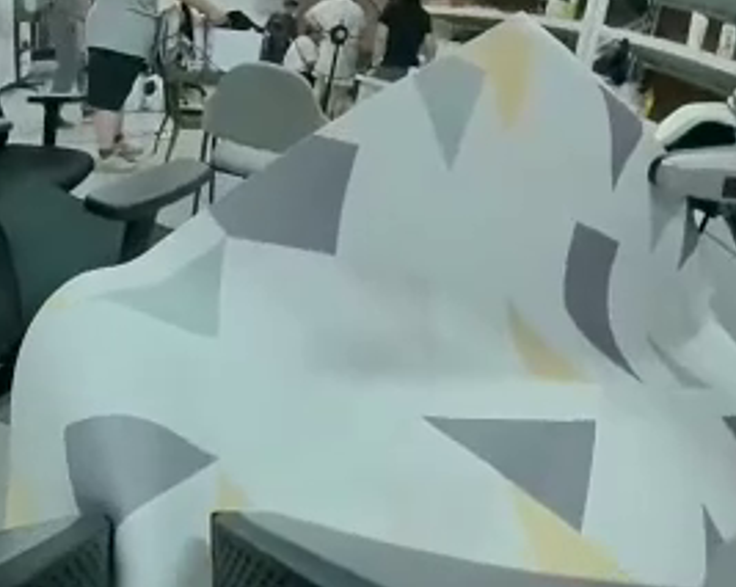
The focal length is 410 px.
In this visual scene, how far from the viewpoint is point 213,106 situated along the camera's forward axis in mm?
1236

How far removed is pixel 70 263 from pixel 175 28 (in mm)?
2183

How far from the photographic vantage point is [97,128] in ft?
6.899

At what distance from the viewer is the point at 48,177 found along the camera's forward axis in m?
0.873

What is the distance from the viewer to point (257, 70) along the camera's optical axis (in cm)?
115.6

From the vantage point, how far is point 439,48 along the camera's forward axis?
3603 mm

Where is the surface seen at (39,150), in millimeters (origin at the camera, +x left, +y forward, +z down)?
(1023, 1034, -511)

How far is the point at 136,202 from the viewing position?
487 millimetres

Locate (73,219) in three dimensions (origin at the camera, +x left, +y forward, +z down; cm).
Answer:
(61.3, 73.1, -17.4)

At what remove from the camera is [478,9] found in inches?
123.25

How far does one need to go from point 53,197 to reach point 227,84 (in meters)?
0.668

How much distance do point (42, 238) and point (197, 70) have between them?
1911 mm

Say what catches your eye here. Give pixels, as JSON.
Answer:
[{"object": "tablecloth", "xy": [453, 323]}]

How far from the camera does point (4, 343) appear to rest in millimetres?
401
